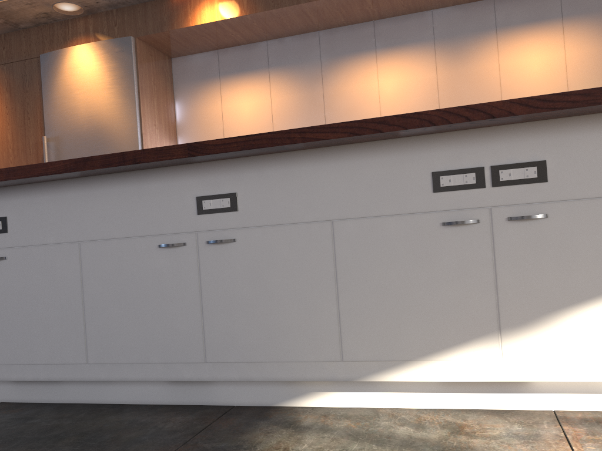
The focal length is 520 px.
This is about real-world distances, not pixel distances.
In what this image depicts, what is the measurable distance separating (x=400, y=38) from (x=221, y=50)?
1.64 meters

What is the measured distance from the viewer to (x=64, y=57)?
14.8ft

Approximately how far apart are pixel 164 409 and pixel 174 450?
44 centimetres

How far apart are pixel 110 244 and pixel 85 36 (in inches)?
131

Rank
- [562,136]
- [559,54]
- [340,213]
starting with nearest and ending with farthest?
[562,136], [340,213], [559,54]

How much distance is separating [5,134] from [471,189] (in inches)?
184

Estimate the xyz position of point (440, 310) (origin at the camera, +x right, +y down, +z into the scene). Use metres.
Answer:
(0.38, 0.24, 1.68)

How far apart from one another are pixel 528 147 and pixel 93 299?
168 cm

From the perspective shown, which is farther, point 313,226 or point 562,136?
point 313,226

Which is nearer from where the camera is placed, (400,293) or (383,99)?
(400,293)

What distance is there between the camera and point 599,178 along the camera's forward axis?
1.56 m

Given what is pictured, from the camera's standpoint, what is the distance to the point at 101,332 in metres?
2.03

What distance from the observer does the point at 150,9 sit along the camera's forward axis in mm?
4366

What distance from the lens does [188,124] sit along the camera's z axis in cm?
489

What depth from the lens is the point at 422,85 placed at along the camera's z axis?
4.31m

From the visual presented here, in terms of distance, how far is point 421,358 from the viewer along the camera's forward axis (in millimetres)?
1702

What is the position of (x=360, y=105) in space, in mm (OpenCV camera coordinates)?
(315, -1121, 4452)

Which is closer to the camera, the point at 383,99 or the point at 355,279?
the point at 355,279

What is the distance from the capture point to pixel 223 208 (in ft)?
6.18

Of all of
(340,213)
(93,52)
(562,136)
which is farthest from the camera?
(93,52)

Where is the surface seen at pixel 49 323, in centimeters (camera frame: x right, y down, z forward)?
(-110, 35, 210)

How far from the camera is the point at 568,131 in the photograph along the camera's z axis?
1.58m

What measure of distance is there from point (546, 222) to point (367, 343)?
2.26 feet
